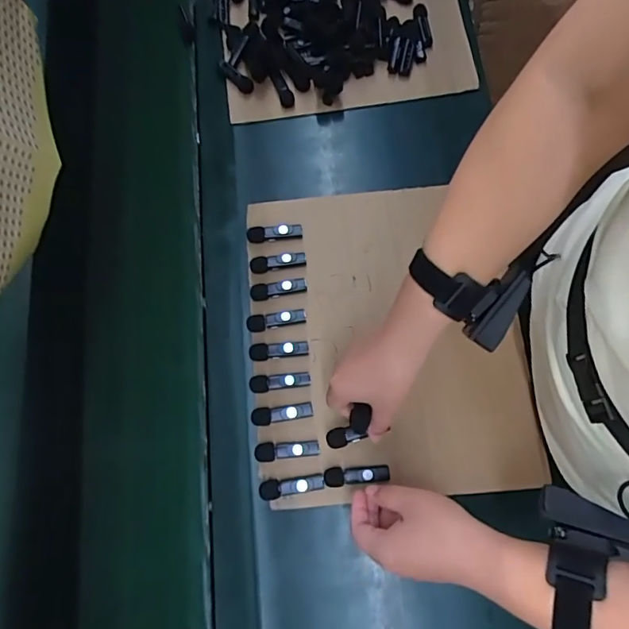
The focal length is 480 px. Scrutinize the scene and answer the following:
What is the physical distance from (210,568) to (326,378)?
0.251 metres

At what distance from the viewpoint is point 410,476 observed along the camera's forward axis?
55.1cm

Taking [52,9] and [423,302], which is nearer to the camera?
[423,302]

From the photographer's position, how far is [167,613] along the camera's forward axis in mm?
554

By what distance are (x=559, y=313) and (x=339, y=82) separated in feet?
1.441

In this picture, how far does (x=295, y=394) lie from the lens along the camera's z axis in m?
0.516

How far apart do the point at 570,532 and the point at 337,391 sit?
21.1 centimetres

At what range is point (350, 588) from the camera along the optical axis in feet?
1.683

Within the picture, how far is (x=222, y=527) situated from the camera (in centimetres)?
54.7

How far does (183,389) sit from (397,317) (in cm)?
32.7

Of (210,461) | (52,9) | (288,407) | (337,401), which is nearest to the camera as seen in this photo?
(337,401)

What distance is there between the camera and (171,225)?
62.8 centimetres

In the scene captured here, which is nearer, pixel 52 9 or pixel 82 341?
pixel 82 341

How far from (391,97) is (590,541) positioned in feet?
1.882

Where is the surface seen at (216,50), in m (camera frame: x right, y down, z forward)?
(-0.144, -0.388, 0.704)

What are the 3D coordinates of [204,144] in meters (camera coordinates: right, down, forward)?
(-0.158, -0.245, 0.690)

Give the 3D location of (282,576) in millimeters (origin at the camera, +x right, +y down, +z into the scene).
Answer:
(-35, 283, 516)

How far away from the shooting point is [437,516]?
0.378m

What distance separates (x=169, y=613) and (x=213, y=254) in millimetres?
432

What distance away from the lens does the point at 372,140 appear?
2.157 ft

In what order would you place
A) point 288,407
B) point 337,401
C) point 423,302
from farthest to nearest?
point 288,407 → point 337,401 → point 423,302

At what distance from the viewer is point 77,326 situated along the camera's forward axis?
0.572 metres

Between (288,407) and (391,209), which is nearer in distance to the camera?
(288,407)
